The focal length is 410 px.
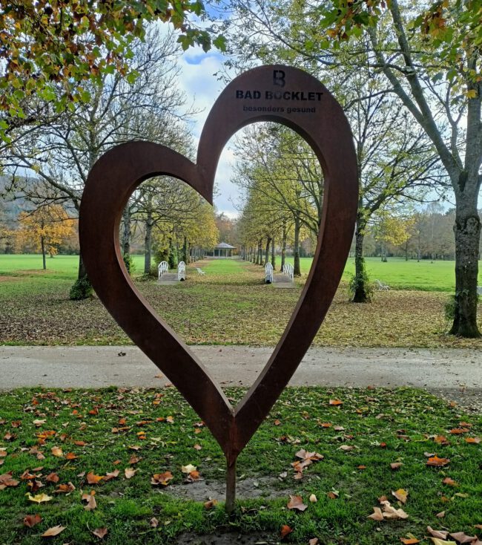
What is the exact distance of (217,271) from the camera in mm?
40438

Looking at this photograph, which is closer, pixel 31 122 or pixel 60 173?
pixel 31 122

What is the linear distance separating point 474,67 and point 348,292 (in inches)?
448

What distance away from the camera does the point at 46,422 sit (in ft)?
15.7

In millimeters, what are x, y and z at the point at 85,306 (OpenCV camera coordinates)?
(-5689, 1236, 14906)

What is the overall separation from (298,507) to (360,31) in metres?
5.31

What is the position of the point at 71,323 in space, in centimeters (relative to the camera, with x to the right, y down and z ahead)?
(-479, 144, 1150)

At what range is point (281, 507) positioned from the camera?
3229 mm

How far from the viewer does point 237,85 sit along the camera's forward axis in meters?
2.96

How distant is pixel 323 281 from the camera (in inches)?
125

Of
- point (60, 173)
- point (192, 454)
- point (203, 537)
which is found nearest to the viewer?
point (203, 537)

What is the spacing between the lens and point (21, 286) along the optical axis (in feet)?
75.7

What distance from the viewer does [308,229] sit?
33.4 meters

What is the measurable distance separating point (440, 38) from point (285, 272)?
79.4ft

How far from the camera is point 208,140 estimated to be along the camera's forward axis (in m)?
2.94

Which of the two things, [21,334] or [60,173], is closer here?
[21,334]

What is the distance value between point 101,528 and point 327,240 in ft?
8.88

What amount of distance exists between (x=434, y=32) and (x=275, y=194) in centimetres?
1765

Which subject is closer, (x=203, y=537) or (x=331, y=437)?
(x=203, y=537)

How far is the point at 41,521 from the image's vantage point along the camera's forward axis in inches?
119

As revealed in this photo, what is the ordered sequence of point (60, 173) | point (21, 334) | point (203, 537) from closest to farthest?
point (203, 537)
point (21, 334)
point (60, 173)

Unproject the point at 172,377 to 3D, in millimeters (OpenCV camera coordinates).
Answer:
(-552, 845, 3277)

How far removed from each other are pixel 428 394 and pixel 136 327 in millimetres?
4599
